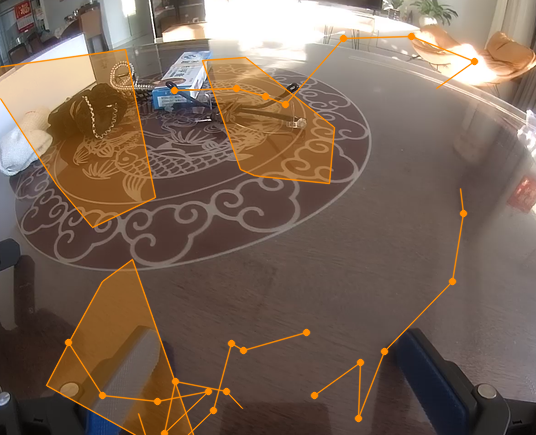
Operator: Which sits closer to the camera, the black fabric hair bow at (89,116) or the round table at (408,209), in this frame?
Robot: The round table.
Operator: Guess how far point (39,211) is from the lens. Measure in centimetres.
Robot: Around 16.8 cm.
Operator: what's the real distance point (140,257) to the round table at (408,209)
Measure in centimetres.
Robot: Around 15.8 cm.
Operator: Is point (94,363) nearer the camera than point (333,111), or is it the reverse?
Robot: Point (94,363).
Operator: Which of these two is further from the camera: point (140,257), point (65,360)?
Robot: Point (140,257).
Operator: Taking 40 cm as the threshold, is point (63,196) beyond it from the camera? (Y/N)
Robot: N.
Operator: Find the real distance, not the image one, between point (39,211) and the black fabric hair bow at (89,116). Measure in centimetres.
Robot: Around 10.0 cm.
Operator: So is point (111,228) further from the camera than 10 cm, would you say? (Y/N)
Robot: Y.
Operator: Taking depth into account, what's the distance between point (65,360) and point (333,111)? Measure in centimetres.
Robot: Around 26.9 cm.
